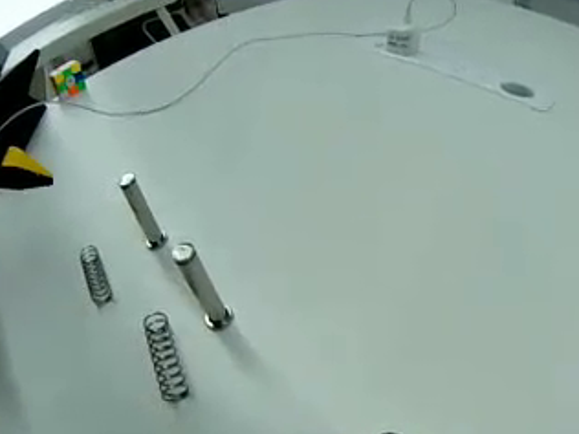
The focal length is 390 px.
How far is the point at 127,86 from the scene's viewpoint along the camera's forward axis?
21.97 inches

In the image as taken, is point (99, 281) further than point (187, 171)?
No

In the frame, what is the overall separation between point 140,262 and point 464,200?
0.235 m

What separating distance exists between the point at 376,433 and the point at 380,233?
12.8 cm

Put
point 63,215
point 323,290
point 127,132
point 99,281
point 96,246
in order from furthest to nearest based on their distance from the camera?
point 127,132, point 63,215, point 96,246, point 99,281, point 323,290

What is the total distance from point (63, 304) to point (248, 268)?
0.148 meters

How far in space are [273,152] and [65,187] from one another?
236 millimetres

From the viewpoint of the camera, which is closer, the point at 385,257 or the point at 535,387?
the point at 535,387

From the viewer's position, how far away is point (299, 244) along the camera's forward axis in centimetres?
24.8

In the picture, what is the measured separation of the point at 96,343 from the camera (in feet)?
0.714

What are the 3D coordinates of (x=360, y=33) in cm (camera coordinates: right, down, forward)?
(9.8, -29.8, 56.9)

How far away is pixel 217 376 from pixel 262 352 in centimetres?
2.8

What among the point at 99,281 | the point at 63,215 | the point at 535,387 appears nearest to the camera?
the point at 535,387

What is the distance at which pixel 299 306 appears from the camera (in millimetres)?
212

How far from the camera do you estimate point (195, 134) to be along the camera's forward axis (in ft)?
1.259

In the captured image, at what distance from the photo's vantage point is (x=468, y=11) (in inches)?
26.77

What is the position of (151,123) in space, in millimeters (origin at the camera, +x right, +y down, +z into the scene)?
(-166, -110, 427)

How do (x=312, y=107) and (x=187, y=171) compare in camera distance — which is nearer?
(x=187, y=171)

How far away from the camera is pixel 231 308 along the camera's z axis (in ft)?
0.720

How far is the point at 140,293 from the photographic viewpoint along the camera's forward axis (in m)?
0.241

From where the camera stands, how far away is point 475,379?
160 mm

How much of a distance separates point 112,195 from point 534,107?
0.436m

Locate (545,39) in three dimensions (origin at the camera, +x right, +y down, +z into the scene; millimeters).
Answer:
(442, -350, 546)
